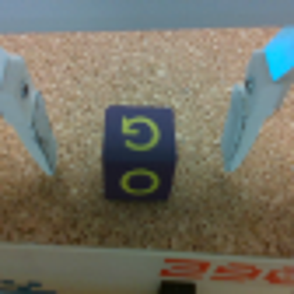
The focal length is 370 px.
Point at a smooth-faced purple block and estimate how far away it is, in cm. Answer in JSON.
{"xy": [138, 155], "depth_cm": 17.2}
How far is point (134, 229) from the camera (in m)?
0.184
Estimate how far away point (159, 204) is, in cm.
19.4
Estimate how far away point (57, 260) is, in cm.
19.4
